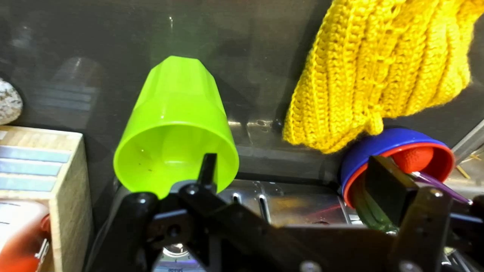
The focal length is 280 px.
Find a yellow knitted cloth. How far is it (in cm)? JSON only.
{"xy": [387, 67], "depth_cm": 24.6}
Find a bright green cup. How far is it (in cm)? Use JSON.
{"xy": [194, 119], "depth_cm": 17.1}
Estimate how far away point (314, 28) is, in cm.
25.5
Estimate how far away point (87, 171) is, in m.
0.338
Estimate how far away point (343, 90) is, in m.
0.256
